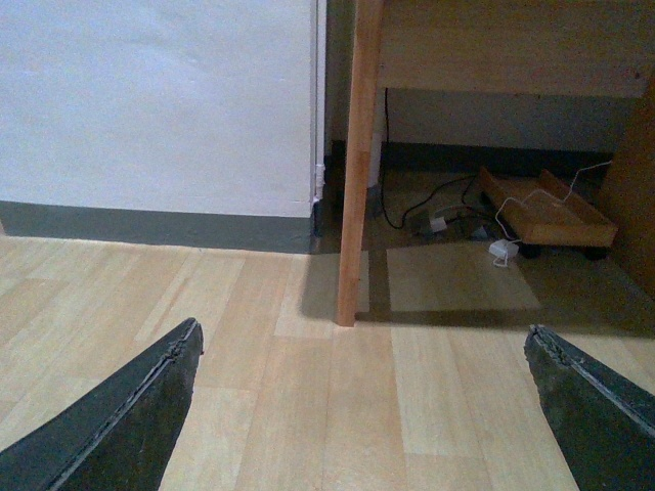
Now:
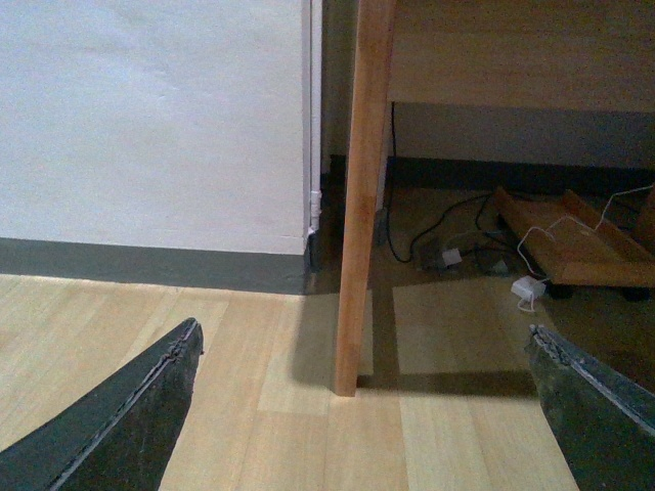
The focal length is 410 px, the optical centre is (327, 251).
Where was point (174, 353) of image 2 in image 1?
on the gripper
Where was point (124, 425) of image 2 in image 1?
on the gripper
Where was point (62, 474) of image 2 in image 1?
on the gripper
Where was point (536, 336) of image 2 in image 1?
on the gripper
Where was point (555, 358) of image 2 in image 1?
on the gripper
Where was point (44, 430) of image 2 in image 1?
on the gripper
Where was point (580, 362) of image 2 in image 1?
on the gripper
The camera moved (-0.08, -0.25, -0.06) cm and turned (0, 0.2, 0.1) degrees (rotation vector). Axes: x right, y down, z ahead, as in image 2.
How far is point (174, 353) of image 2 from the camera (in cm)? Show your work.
In image 1: it moves with the camera, so can't triangulate
Estimated depth ≈ 8.6 cm
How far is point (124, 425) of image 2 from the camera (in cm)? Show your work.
In image 1: it moves with the camera, so can't triangulate
Estimated depth ≈ 7.0 cm
